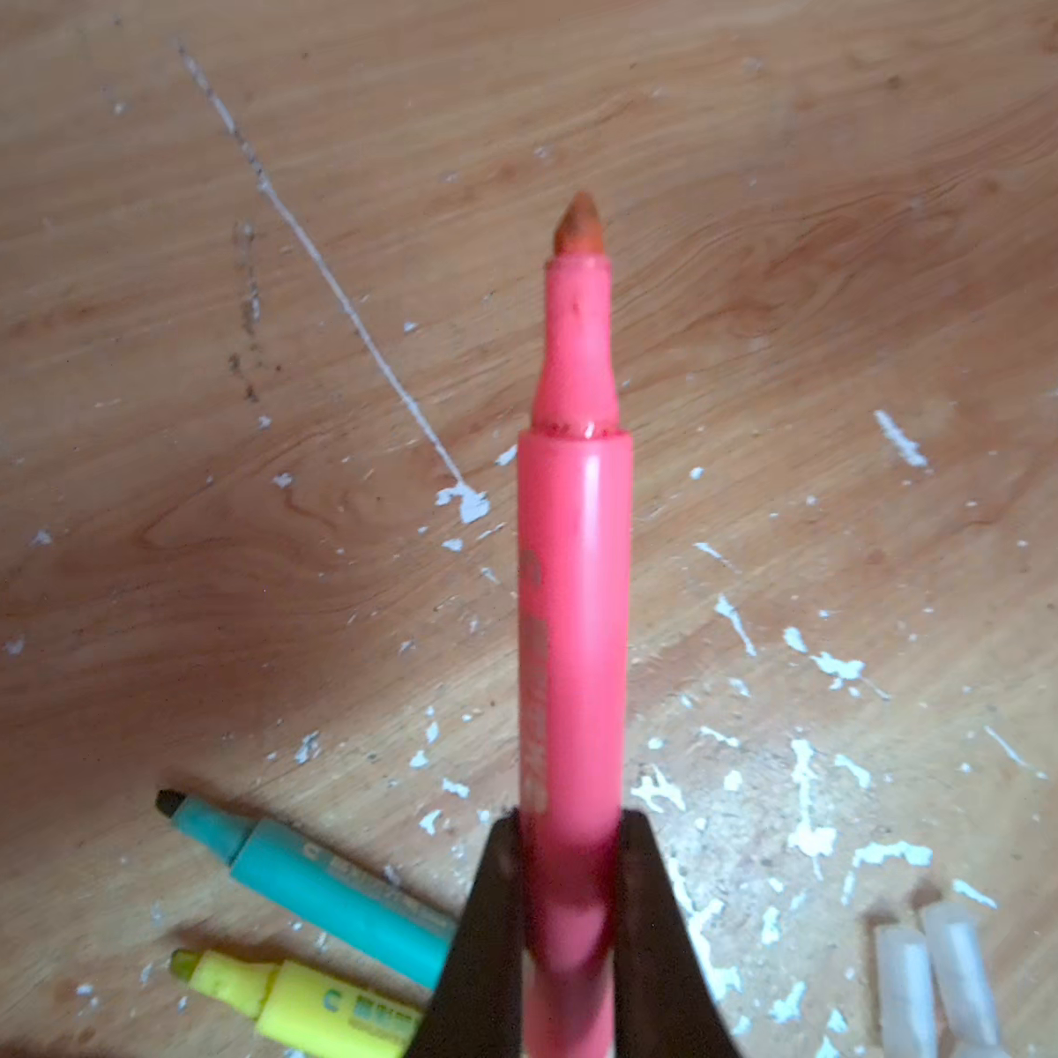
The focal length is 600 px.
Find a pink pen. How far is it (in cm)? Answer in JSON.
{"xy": [577, 450], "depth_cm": 7.0}
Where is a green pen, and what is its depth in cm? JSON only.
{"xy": [271, 857], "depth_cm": 15.6}
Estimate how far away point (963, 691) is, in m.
0.227
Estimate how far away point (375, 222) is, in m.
0.205
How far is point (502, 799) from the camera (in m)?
0.183
